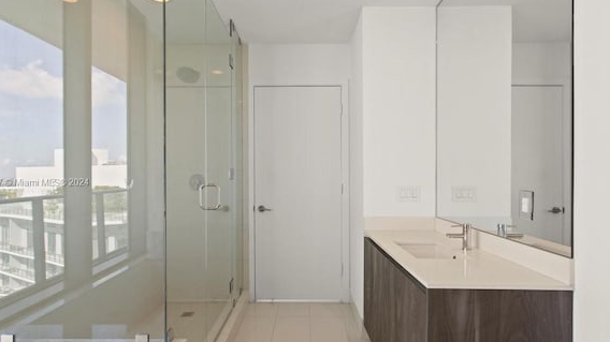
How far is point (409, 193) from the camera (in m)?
2.955
